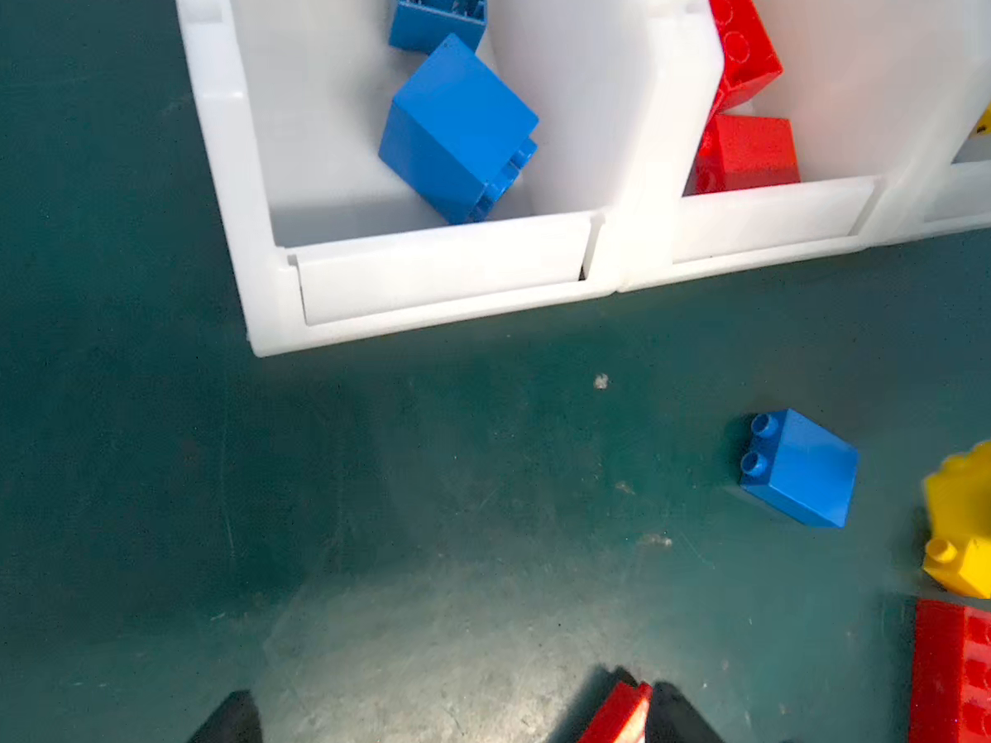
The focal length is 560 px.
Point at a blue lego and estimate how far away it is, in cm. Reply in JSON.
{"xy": [457, 146], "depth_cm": 17.4}
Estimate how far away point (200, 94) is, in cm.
11.2
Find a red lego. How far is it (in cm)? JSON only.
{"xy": [965, 725], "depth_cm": 21.9}
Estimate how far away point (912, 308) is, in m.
0.26
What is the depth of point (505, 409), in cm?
20.3
